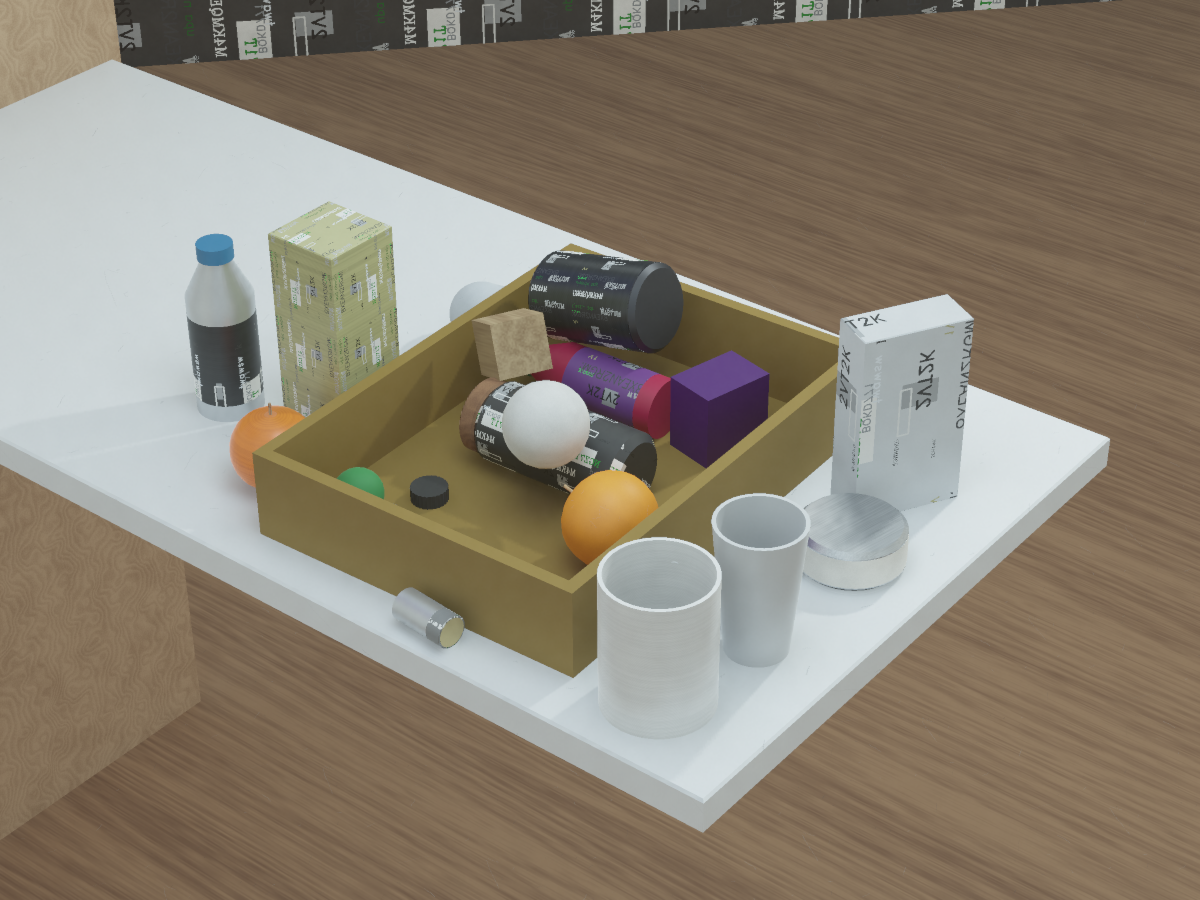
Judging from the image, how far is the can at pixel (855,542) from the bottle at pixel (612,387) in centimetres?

27

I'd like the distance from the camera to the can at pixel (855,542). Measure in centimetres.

180

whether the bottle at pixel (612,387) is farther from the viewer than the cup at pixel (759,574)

Yes.

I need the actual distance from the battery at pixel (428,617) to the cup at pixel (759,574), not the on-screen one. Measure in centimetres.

25

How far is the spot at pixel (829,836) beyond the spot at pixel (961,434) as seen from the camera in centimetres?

101

